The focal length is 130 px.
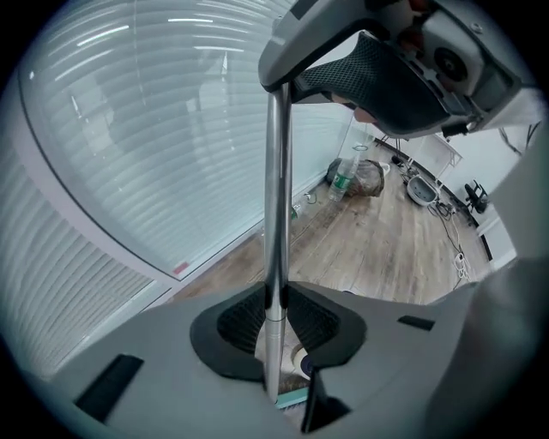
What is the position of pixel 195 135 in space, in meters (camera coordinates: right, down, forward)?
(-0.150, -0.158, 0.195)

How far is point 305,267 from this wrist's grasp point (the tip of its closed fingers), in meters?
0.40

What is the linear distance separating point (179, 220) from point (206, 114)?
242 mm

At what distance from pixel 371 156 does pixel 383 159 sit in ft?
0.89

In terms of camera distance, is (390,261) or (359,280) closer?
(359,280)

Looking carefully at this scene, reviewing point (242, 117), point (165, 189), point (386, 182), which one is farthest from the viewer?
point (386, 182)

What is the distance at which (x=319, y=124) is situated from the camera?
460 mm

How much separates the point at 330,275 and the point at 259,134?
53.0cm

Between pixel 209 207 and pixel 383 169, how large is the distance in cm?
84.1

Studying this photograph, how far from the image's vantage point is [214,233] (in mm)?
399

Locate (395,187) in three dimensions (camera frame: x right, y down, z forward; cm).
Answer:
(113.9, -30.4, 95.6)

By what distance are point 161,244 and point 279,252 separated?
0.33 metres

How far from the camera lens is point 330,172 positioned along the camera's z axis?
29.29 inches

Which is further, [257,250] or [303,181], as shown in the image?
[303,181]

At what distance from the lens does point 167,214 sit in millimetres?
241

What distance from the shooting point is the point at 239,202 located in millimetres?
404

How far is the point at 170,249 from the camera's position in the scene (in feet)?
0.95

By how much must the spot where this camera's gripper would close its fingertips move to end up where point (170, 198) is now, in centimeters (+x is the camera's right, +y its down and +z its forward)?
(-22.9, -9.7, 11.7)

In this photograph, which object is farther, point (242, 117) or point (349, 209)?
point (349, 209)

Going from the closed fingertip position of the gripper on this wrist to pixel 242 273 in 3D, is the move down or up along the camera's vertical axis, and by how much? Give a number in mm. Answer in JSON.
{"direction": "down", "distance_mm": 137}

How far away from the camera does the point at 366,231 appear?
603 millimetres

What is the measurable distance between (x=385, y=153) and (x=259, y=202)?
103.56 inches

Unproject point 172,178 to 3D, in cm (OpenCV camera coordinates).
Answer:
(-20.2, -8.0, 21.0)

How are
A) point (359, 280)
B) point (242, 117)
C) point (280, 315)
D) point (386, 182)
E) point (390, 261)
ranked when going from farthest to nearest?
point (386, 182)
point (390, 261)
point (359, 280)
point (242, 117)
point (280, 315)

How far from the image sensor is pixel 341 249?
527 mm

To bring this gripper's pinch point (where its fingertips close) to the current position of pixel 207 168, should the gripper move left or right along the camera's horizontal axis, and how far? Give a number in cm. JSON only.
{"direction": "left", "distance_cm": 15.9}

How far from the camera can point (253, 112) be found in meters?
0.25
